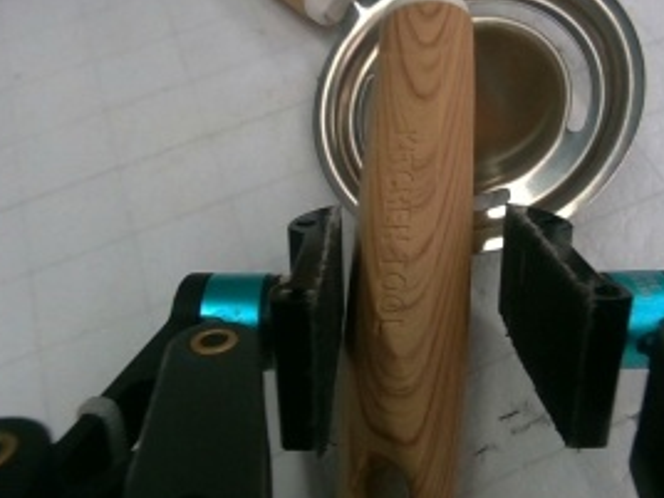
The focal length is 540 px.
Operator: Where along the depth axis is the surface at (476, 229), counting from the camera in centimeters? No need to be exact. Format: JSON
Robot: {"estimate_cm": 11}
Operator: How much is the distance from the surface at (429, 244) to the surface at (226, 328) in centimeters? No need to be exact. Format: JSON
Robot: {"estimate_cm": 4}
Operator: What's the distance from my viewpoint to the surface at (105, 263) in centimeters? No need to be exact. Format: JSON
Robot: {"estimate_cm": 13}
